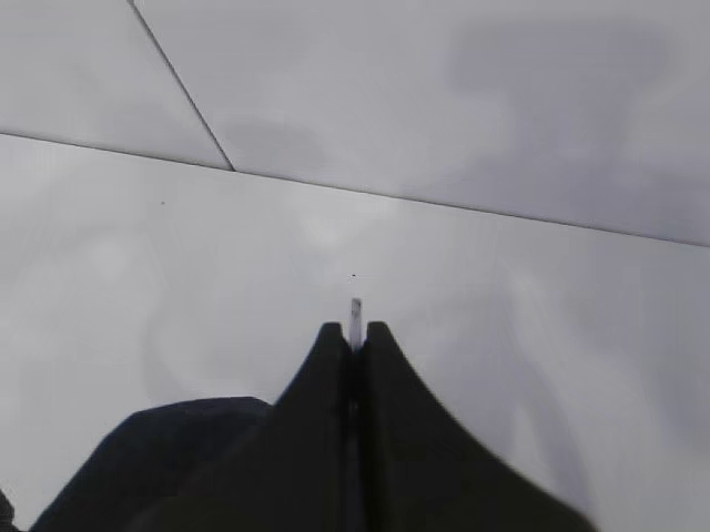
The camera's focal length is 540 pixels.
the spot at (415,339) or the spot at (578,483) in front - The spot at (578,483).
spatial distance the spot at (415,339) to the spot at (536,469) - 9 cm.
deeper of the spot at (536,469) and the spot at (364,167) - The spot at (364,167).
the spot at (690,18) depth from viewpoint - 20 cm.
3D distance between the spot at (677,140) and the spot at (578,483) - 17 cm.
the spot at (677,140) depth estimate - 26 cm.
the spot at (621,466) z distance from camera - 27 cm.
